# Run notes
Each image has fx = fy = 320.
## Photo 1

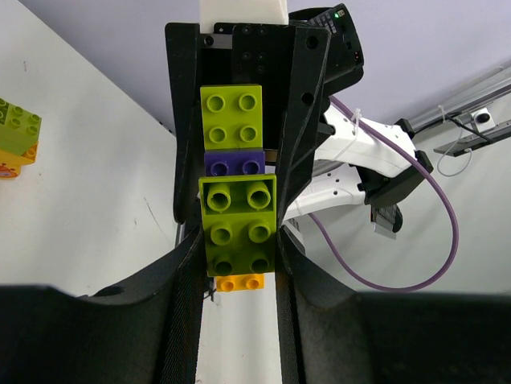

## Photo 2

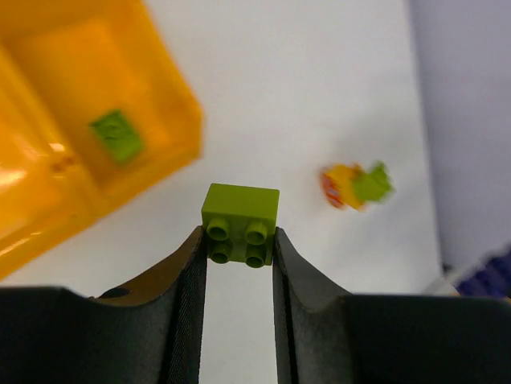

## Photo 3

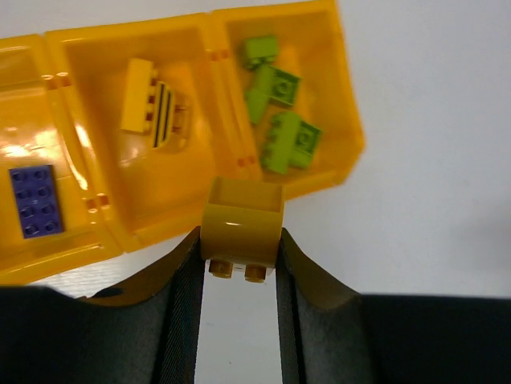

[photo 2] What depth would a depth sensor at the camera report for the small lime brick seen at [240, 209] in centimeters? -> 13.0 cm
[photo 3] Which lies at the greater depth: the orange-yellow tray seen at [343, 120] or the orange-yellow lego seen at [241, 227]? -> the orange-yellow tray
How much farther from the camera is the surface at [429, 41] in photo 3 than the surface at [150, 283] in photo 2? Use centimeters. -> 32.6 cm
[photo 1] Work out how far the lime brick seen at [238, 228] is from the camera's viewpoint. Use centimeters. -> 12.9 cm
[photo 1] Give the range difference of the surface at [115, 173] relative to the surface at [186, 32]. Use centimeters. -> 34.1 cm
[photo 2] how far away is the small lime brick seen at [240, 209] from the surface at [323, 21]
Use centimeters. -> 44.5 cm
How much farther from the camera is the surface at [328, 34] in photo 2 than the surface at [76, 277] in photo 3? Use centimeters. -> 17.6 cm
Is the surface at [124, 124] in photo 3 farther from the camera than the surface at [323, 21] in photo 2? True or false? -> false
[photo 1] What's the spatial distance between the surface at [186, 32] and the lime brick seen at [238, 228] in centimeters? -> 12.8 cm
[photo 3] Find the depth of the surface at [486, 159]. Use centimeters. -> 45.6 cm
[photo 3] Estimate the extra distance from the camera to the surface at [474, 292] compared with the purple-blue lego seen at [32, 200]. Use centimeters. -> 19.6 cm
